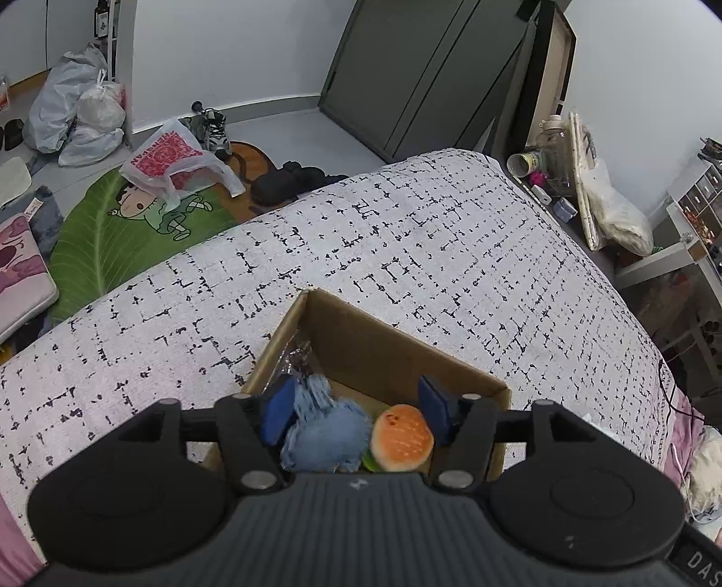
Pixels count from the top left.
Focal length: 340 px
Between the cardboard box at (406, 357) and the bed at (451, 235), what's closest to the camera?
the cardboard box
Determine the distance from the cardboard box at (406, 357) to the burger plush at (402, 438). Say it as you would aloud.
sixty millimetres
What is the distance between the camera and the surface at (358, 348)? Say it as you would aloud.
two hundred twenty-four millimetres
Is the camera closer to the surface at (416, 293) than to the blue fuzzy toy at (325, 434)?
nope
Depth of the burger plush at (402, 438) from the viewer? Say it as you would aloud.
two hundred twenty-one millimetres
